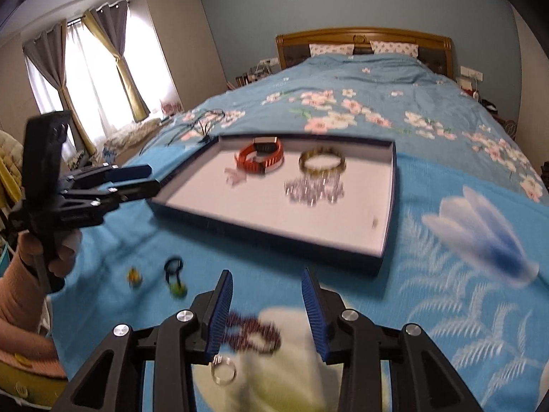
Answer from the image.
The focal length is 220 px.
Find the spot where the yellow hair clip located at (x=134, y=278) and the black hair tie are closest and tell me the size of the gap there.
3 cm.

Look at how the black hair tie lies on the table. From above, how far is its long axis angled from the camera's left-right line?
61°.

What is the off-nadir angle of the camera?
50°.

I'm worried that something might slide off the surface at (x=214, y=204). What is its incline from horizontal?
1°.

